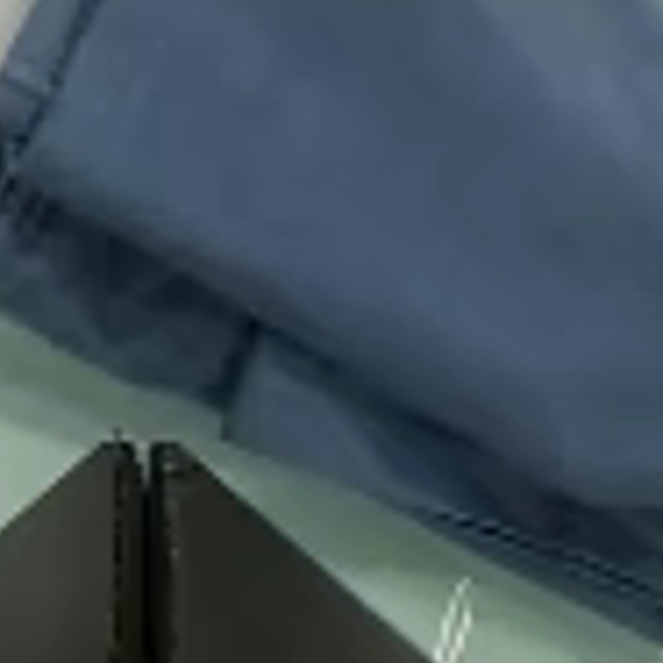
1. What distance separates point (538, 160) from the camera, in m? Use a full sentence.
Point (538, 160) sits 0.450 m from the camera.
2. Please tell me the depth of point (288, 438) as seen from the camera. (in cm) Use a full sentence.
Point (288, 438) appears at a camera distance of 43.2 cm.
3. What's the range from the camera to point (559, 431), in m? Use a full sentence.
In camera coordinates, point (559, 431) has a depth of 0.453 m.
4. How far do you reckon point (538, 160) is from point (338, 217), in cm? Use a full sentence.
Between point (538, 160) and point (338, 217), the distance is 6.2 cm.
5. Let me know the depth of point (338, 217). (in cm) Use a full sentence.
The z-distance from the camera to point (338, 217) is 42.1 cm.
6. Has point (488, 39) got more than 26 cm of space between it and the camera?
yep
